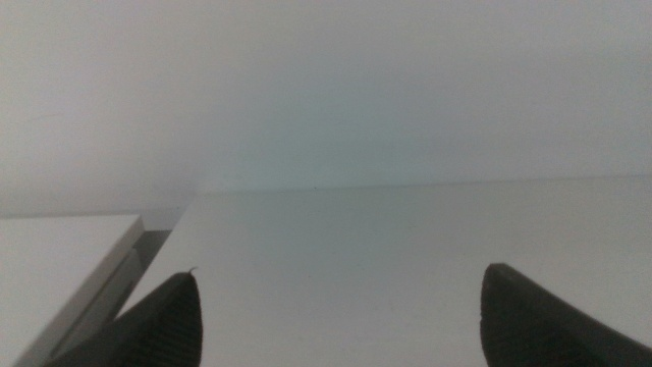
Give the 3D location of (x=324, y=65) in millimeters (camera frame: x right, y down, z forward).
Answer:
(-8, -151, 580)

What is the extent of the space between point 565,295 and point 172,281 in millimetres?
395

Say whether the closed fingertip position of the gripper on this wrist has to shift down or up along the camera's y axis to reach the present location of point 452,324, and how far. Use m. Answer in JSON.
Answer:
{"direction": "down", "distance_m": 0.087}

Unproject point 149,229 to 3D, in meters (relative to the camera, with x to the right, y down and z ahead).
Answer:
(-0.264, 0.064, 0.673)

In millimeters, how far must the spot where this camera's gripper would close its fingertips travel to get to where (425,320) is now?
296

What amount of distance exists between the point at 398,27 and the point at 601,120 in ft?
0.975

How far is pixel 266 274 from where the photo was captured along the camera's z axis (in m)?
0.468

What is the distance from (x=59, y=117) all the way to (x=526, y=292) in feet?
2.167

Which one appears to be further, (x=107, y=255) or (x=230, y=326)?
(x=107, y=255)

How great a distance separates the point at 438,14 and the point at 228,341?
429 mm

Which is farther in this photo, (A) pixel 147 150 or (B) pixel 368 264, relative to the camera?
(A) pixel 147 150

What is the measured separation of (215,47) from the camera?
572 millimetres

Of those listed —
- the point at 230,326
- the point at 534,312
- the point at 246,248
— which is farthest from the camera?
the point at 246,248

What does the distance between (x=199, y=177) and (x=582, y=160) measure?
0.529m

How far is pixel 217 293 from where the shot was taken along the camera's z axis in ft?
1.460

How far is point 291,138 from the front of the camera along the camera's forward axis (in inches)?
24.51

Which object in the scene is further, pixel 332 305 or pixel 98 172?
pixel 98 172

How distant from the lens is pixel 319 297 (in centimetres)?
43.0

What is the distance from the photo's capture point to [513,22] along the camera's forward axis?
552 mm

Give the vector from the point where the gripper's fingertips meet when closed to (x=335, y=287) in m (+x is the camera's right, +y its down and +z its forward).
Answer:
(0.001, 0.069, 0.322)

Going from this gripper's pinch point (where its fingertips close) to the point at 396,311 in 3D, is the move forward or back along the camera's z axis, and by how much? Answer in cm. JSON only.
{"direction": "forward", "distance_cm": 28.6}

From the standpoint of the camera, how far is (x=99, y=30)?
563 millimetres

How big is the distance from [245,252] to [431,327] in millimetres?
223

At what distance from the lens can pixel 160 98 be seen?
0.601 m

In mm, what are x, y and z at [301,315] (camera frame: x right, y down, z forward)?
(-27, 115, 408)

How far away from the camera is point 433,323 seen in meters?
0.389

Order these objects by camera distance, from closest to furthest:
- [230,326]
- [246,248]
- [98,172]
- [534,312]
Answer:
[534,312] → [230,326] → [246,248] → [98,172]
